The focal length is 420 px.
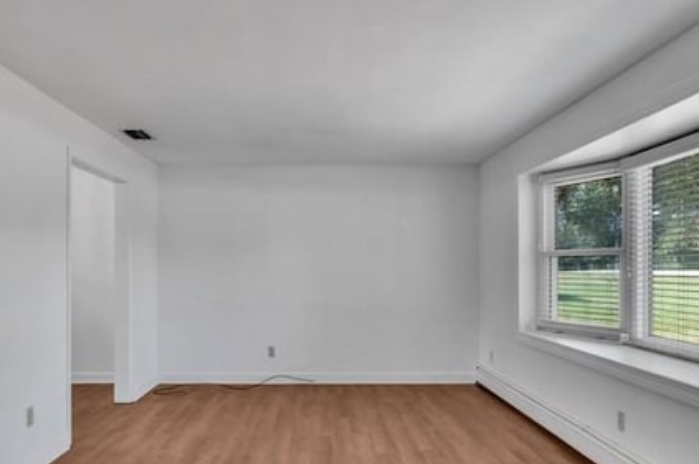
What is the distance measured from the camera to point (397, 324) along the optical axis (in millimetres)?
4712

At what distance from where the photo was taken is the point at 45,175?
2.69 meters

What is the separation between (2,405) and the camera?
85.1 inches

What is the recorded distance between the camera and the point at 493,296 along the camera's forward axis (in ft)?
14.7

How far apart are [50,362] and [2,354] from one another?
1.54 feet

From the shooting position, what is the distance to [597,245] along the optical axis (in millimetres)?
3504

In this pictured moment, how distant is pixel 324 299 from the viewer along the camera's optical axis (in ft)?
15.3

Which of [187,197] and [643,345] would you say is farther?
[187,197]

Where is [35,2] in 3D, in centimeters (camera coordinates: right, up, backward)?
(-134, 96, -177)

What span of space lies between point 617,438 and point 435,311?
2270 millimetres

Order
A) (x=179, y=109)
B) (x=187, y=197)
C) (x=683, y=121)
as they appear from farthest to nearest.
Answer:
(x=187, y=197)
(x=179, y=109)
(x=683, y=121)

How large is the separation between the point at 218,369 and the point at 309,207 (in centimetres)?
209

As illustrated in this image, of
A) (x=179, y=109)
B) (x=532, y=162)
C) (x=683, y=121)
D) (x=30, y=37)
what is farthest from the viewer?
(x=532, y=162)

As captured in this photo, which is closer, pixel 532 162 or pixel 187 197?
pixel 532 162

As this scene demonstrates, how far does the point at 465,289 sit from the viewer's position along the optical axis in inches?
189

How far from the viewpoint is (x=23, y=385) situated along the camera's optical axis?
7.74ft

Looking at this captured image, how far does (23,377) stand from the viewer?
2367mm

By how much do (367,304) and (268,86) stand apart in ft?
9.07

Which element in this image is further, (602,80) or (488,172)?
(488,172)

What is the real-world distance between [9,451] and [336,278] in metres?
3.21

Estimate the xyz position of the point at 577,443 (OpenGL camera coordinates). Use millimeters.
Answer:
(1588, -1505, -2949)

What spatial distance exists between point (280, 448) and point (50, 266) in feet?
6.73

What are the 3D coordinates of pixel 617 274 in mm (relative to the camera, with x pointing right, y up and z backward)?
(1978, -347, -3290)
